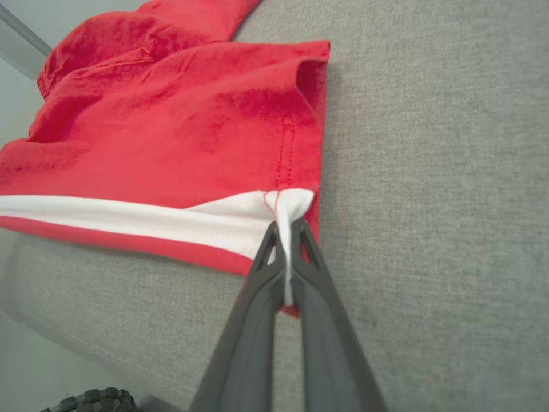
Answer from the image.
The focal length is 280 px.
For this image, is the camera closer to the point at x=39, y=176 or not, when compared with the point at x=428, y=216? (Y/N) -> N.
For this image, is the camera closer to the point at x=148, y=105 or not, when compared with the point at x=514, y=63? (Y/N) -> N.
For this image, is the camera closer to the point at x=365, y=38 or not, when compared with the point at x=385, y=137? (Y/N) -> N.
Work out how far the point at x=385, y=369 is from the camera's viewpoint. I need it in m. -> Approx. 0.106 m.
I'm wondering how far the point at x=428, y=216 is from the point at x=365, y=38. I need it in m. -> Approx. 0.113 m.
